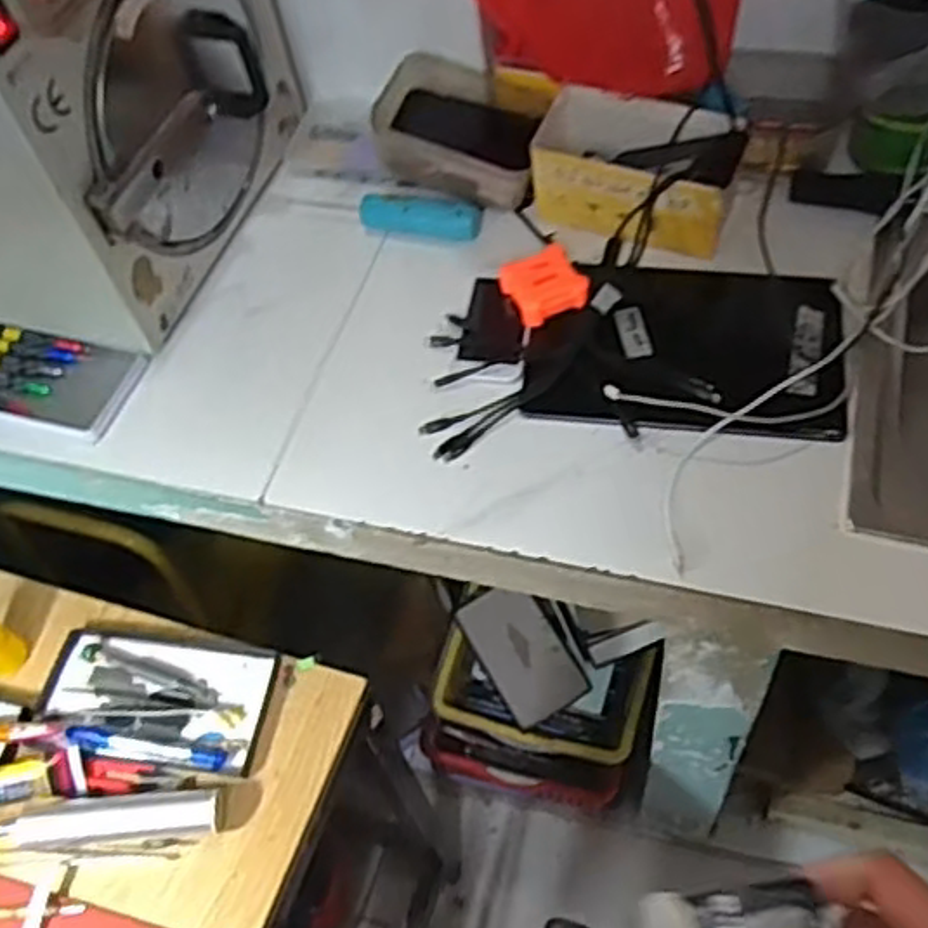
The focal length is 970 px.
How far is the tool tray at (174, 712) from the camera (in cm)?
80.9
